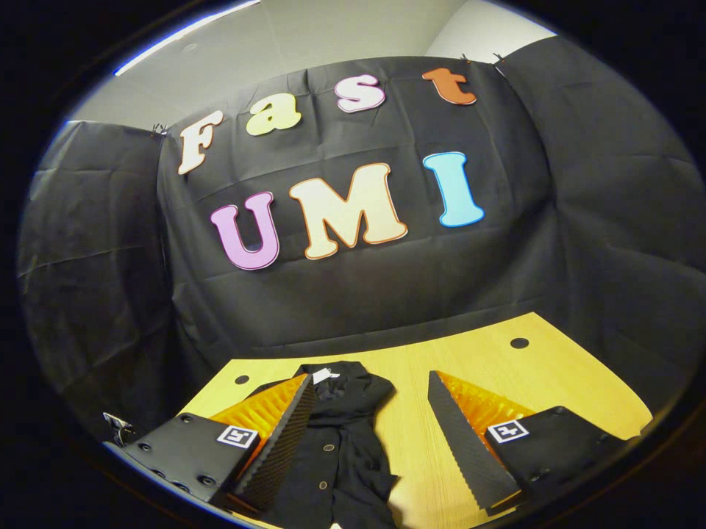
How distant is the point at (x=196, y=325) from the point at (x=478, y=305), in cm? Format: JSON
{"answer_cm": 119.8}

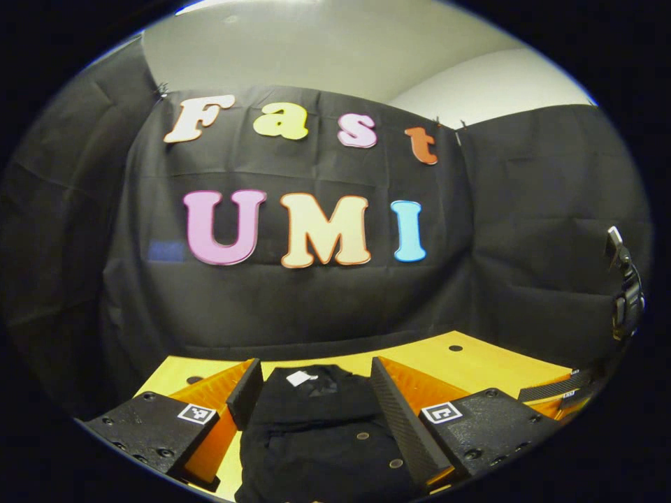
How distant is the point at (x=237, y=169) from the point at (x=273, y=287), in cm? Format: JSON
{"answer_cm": 50.9}

